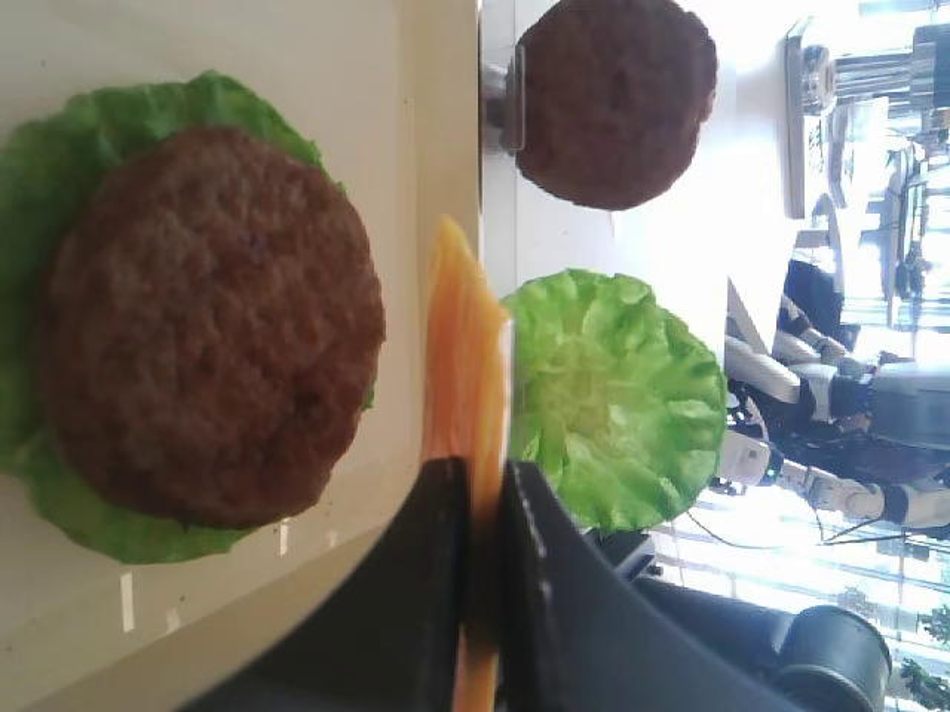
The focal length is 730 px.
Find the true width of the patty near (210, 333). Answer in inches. 3.3 inches
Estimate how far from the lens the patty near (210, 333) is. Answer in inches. 6.3 inches
